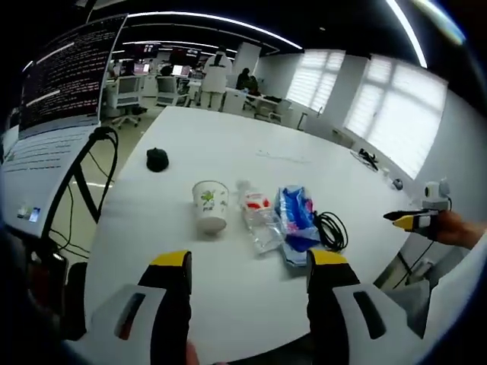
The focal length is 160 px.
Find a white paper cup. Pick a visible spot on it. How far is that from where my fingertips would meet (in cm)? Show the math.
Where the fingertips would meet: pixel (245, 243), depth ~ 12.4 cm
White paper cup: pixel (210, 193), depth ~ 28.0 cm
Forward = object depth - fingertip depth = 28.0 - 12.4 = 15.6 cm
Right of the fingertips ~ -6.6 cm
Down from the fingertips ~ -2.9 cm
Distance = sqrt(forward**2 + right**2 + down**2) = sqrt(15.6**2 + (-6.6)**2 + (-2.9)**2) = 17.2 cm
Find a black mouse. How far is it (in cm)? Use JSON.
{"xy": [157, 161], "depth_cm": 36.7}
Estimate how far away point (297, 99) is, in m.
4.053
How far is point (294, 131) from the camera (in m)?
1.209
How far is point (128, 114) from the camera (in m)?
2.205
